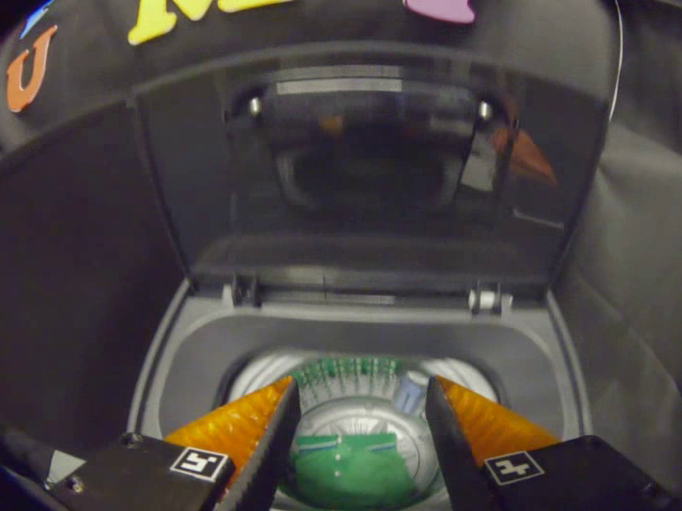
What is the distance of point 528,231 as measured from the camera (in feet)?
0.801

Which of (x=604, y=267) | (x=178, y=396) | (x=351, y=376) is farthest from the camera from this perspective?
(x=604, y=267)

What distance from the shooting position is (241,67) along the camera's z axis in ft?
0.588

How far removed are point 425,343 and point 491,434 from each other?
0.200m

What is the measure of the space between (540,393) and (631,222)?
0.421 m

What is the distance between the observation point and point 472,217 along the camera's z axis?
0.800 ft

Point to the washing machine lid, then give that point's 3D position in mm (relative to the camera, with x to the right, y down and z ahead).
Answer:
(364, 164), at (17, -79, 224)

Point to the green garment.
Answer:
[350, 479]

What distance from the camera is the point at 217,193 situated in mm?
255

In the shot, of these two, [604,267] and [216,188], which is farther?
[604,267]

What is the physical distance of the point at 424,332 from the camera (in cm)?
26.8

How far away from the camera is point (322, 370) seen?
30.7 cm

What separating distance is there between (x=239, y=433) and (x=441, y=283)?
23.4 centimetres

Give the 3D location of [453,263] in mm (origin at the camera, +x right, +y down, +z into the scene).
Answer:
(103, 8, 273)

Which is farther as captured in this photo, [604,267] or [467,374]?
[604,267]

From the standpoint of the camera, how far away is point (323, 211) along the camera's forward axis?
26.1 cm

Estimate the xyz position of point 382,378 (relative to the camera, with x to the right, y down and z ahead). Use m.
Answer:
(0.041, 0.147, 0.298)

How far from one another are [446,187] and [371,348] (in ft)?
0.619

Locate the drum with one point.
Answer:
[364, 407]

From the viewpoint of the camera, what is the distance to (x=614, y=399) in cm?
35.1
